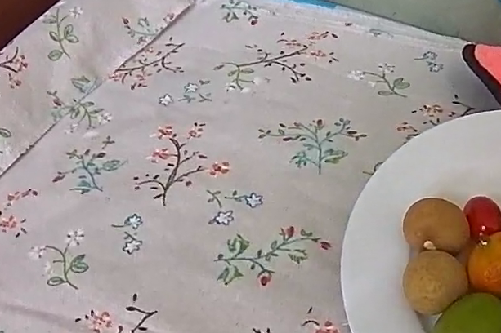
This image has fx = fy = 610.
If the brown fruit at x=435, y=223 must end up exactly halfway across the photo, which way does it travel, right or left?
Left.
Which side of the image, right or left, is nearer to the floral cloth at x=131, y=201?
Left.
